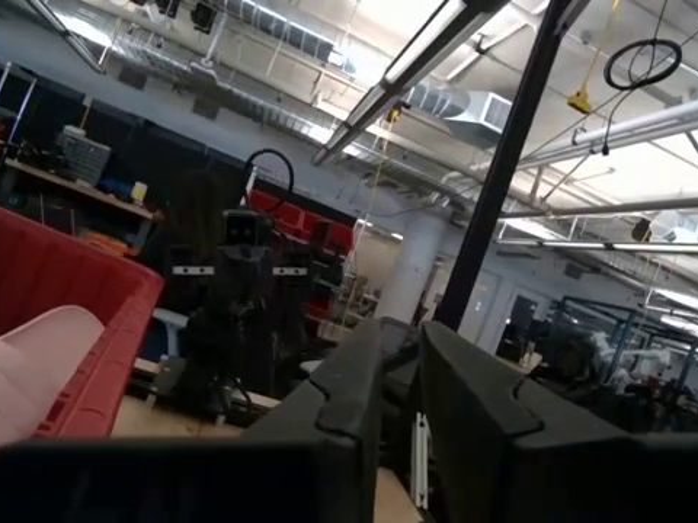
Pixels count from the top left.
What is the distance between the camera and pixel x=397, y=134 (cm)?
approx. 487.4 cm

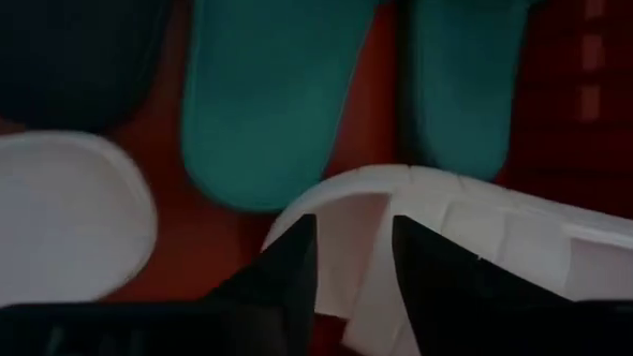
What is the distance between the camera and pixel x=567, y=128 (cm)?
approx. 23.2 cm

